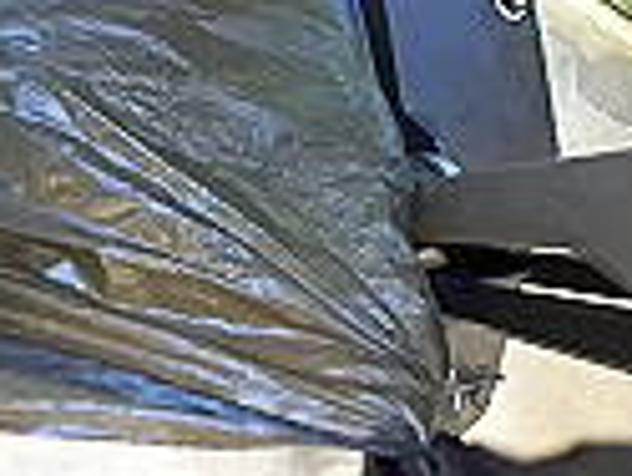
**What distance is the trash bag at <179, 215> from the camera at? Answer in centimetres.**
12.5cm

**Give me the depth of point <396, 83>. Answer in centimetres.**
49.7cm

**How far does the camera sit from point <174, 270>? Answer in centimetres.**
12.3cm

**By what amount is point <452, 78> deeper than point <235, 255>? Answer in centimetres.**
38.5cm

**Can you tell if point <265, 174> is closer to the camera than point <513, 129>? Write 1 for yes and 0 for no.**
1

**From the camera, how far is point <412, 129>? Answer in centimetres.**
49.9cm

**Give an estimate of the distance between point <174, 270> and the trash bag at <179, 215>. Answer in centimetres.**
1.5cm

